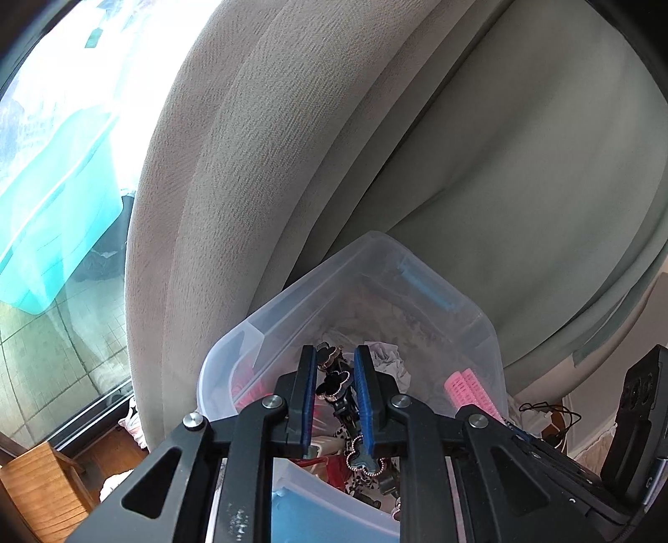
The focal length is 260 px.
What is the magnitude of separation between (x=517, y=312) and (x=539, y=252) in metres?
0.123

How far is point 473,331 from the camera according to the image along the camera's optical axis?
0.282m

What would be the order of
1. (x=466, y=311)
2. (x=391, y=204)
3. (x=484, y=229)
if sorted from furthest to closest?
1. (x=391, y=204)
2. (x=484, y=229)
3. (x=466, y=311)

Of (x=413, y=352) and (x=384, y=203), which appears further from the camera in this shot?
(x=384, y=203)

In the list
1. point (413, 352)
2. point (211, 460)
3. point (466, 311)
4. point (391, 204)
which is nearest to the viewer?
point (211, 460)

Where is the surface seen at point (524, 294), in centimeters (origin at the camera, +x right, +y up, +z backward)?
(33.6, -1.3, -35.6)

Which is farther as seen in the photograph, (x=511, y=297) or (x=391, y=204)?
(x=391, y=204)

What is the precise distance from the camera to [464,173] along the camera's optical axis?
0.321 m

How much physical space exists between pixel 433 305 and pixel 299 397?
0.252 m

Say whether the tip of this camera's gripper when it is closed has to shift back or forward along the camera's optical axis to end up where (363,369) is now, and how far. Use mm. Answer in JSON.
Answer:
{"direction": "back", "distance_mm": 35}

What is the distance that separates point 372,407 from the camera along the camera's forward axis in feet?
0.242

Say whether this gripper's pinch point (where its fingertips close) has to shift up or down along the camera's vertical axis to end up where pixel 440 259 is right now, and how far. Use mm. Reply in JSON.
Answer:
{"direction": "up", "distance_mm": 82}

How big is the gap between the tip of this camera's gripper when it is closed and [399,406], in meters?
0.063

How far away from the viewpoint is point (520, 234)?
318mm

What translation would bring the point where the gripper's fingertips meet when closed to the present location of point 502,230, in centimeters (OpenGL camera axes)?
(27.0, 12.4, -20.4)

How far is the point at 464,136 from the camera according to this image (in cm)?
27.6

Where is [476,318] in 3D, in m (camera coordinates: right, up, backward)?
(0.176, -0.037, -0.275)

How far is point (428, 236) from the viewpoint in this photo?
0.393m

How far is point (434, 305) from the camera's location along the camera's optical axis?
0.956ft

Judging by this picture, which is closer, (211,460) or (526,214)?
(211,460)

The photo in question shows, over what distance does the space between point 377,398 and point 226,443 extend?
5.0 centimetres

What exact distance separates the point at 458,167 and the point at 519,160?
0.107 m

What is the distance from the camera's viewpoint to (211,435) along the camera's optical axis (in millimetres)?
62

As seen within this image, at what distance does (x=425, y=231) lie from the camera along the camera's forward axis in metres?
0.391

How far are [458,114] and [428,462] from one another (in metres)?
0.374

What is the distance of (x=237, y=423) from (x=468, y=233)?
0.410 m

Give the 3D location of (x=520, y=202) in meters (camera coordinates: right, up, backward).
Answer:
(0.291, 0.131, -0.302)
